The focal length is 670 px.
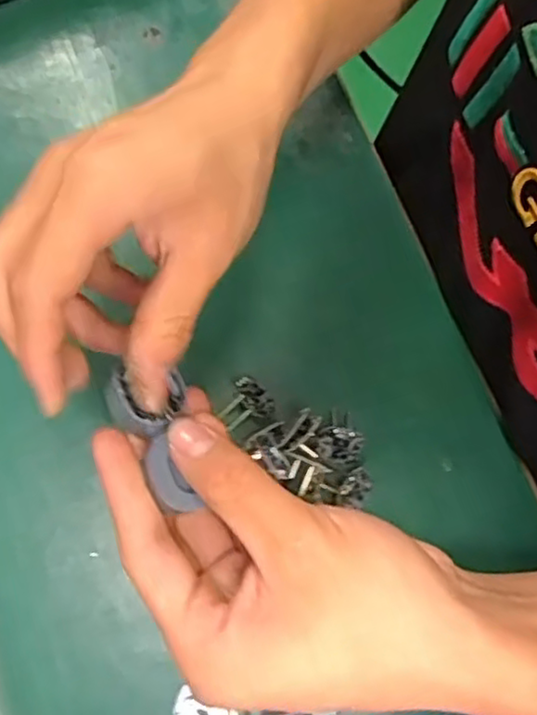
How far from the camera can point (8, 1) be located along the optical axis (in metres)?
0.391

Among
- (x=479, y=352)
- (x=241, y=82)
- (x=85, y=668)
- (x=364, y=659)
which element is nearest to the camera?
(x=364, y=659)

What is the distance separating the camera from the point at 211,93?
0.782ft

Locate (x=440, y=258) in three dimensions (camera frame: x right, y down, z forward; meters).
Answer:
(0.092, -0.054, 0.374)

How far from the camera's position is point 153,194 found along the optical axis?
0.210 metres

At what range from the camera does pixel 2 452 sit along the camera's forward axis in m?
0.343

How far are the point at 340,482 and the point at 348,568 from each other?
0.494ft

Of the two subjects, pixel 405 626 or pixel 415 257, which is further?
pixel 415 257

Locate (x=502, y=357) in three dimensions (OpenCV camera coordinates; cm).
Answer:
(11.6, 0.0, 34.8)

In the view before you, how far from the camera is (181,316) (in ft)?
0.747

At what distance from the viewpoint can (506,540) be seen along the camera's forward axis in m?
0.355

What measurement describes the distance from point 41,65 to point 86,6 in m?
0.048

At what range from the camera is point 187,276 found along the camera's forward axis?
225 millimetres

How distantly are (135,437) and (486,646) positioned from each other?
0.129 m

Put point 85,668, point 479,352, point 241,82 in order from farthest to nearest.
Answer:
point 479,352
point 85,668
point 241,82

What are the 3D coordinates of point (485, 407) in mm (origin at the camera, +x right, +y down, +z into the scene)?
(114, 27, 370)

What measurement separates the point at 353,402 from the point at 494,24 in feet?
0.635

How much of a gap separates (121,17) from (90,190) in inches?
9.99

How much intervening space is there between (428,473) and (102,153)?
0.247 metres

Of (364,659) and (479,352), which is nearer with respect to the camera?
(364,659)

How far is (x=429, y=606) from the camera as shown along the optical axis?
20.4cm

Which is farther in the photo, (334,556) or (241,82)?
(241,82)

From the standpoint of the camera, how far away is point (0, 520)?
1.090 feet
